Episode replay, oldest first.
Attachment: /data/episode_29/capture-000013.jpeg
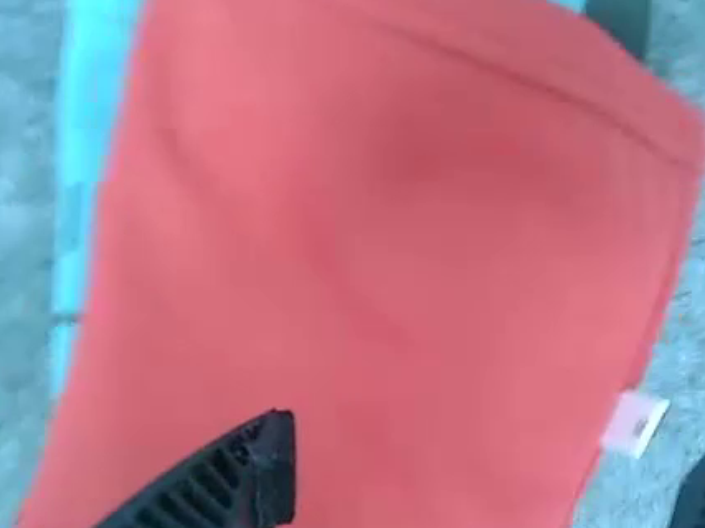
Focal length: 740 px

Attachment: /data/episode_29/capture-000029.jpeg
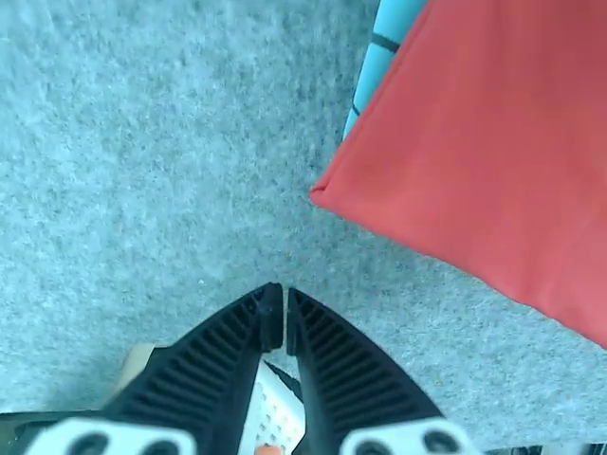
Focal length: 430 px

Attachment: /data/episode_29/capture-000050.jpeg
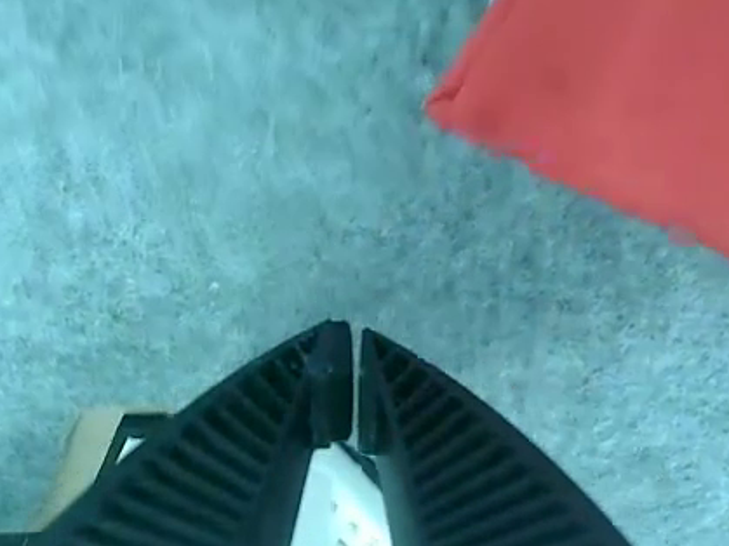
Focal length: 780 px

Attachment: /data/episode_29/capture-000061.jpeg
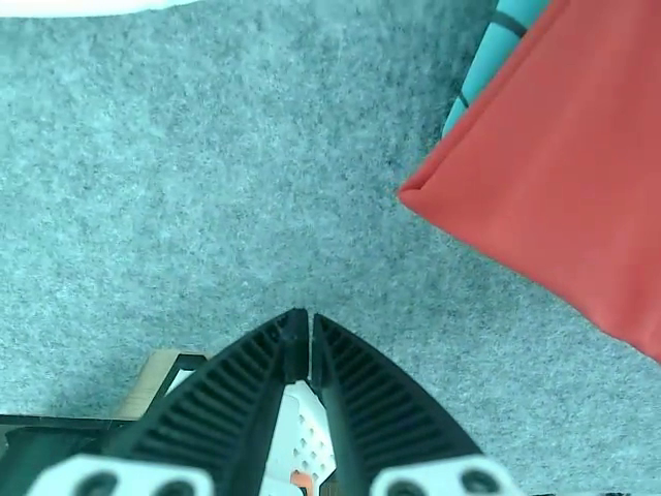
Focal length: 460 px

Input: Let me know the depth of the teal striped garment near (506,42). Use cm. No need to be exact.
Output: 14
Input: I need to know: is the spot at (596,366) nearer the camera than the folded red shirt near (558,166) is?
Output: No
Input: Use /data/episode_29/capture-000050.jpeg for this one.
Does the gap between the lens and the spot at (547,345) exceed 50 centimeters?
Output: No
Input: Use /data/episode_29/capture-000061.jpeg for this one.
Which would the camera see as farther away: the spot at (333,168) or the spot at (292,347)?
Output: spot at (333,168)
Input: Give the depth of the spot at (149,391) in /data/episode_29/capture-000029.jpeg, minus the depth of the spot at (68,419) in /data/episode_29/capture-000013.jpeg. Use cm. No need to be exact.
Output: -11
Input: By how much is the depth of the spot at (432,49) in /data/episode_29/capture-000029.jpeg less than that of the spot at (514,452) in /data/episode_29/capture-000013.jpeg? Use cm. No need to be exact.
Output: 6
